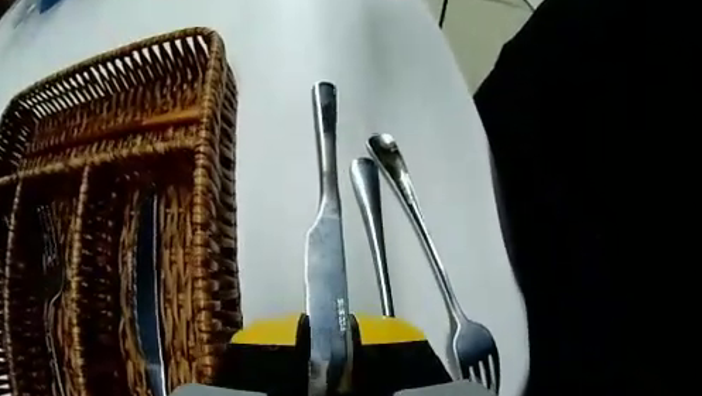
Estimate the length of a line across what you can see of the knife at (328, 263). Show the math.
Physical size ≈ 2.2 cm
Edge pixels: (306, 264), (345, 263)
Apparent size = sqrt((345 - 306)^2 + (264 - 263)^2) = 39 px
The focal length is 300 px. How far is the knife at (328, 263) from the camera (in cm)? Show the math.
Depth = focal length * physical size / apparent size = 300 * 2.2 / 39 = 16.9 cm
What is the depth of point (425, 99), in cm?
21.5
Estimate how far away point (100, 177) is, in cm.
15.0
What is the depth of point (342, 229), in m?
0.18
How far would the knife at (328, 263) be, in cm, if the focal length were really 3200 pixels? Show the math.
Depth = focal length * physical size / apparent size = 3200 * 2.2 / 39 = 180.5 cm
